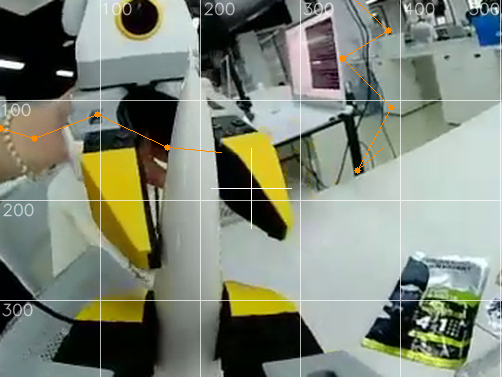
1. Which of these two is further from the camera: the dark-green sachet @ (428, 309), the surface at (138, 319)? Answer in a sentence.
Measured from the camera, the farther of the dark-green sachet @ (428, 309) and the surface at (138, 319) is the dark-green sachet @ (428, 309).
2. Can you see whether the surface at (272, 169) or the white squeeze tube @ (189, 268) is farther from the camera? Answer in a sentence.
Comparing the surface at (272, 169) with the white squeeze tube @ (189, 268), the object at greater depth is the surface at (272, 169).
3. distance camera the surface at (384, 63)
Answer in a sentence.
The distance between the lens and the surface at (384, 63) is 322.2 cm.
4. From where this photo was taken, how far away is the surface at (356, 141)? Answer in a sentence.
The surface at (356, 141) lies at roughly 87.1 cm from the camera.
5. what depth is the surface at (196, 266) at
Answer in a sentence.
The surface at (196, 266) has a depth from the camera of 8.9 cm.
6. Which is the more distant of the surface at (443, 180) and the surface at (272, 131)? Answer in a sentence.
Comparing the surface at (272, 131) and the surface at (443, 180), the more distant object is the surface at (272, 131).
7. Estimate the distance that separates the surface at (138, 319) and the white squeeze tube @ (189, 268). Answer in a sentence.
A string stretched from the surface at (138, 319) to the white squeeze tube @ (189, 268) would measure 2.2 cm.
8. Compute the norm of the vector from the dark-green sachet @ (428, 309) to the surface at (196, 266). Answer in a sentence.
The direct distance between the dark-green sachet @ (428, 309) and the surface at (196, 266) works out to 30.7 cm.
